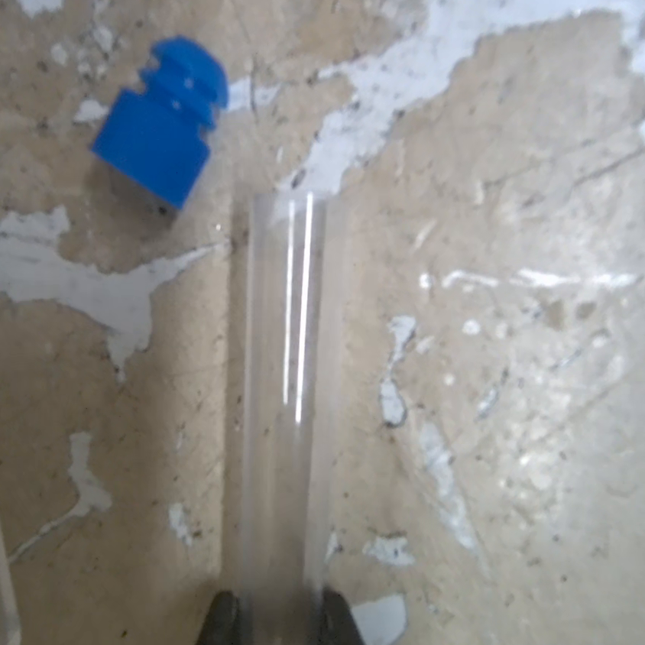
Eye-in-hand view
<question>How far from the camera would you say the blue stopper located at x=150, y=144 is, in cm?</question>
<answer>The blue stopper located at x=150, y=144 appears at a camera distance of 7.9 centimetres.</answer>
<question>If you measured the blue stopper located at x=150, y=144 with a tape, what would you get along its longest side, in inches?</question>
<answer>Physically, the blue stopper located at x=150, y=144 is about 0.9 inches in length.</answer>
